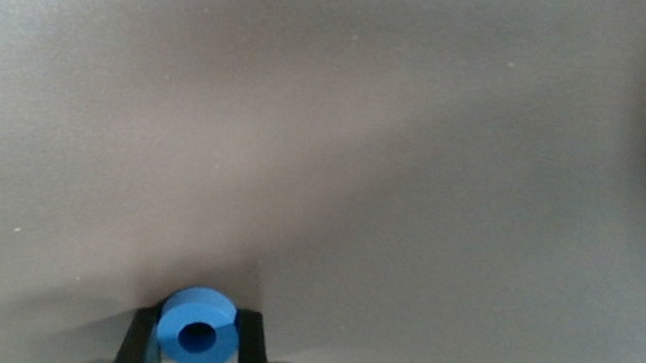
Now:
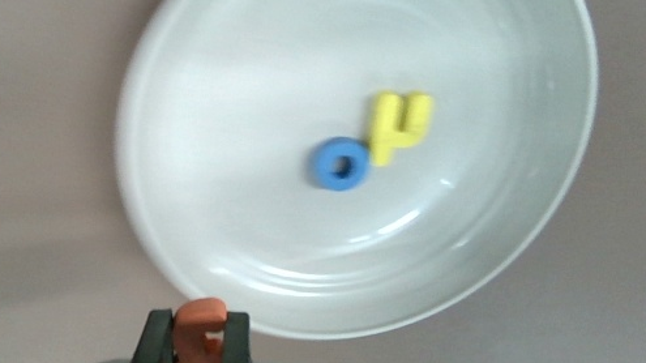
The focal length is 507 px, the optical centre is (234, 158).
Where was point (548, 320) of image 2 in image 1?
out of view
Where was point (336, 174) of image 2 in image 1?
out of view
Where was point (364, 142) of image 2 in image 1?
out of view
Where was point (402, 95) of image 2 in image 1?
out of view
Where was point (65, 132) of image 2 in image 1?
[609, 103]
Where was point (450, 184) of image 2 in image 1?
out of view
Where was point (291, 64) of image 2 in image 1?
out of view
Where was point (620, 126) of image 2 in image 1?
out of view
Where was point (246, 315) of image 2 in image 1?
on the gripper
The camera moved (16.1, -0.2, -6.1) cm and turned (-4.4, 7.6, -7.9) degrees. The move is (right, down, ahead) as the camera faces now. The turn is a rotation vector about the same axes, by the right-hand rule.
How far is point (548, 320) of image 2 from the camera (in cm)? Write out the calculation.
In image 1: out of view, so can't triangulate
Estimated depth ≈ 29.5 cm
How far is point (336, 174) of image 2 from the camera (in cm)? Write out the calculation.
In image 1: out of view, so can't triangulate
Estimated depth ≈ 23.2 cm
